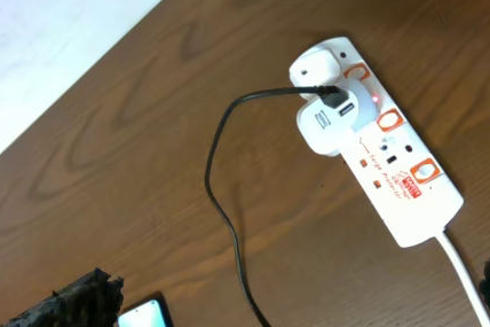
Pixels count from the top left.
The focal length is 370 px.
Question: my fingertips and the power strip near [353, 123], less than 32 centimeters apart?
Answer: yes

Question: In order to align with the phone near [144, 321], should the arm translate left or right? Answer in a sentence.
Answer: Relative to the gripper, the phone near [144, 321] is on the left.

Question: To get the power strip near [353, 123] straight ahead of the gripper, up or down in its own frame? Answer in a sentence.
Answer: In the end effector's frame, the vertical direction toward the power strip near [353, 123] is down.

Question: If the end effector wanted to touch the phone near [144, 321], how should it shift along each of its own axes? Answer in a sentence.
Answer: In the gripper frame, the offset from the fingertips to the phone near [144, 321] is 16.8 centimeters to the left, 28.9 centimeters down and 24.3 centimeters forward.

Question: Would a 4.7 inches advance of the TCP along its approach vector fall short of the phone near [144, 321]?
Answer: yes

